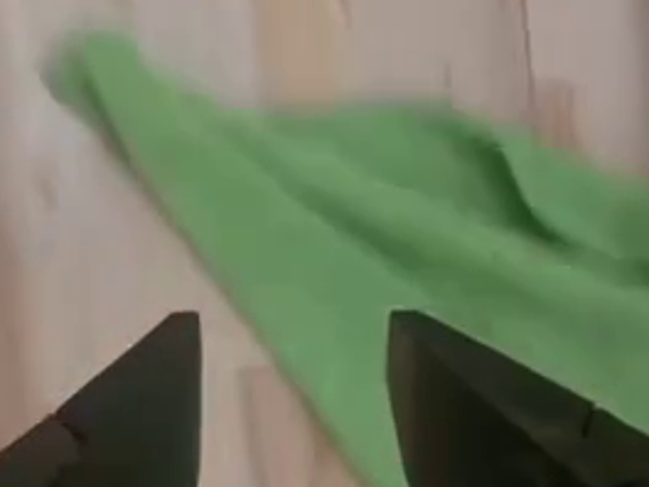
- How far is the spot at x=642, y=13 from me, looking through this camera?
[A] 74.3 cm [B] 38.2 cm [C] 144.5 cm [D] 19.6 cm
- [B]
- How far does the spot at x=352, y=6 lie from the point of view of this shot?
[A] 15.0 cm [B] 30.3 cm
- [B]
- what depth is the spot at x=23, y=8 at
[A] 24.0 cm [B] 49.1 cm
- [A]
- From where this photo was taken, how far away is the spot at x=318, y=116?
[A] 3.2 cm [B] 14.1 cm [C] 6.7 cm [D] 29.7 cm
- [D]
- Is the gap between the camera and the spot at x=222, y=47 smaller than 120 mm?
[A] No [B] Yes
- [A]
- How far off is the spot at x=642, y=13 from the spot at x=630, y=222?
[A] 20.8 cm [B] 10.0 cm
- [B]
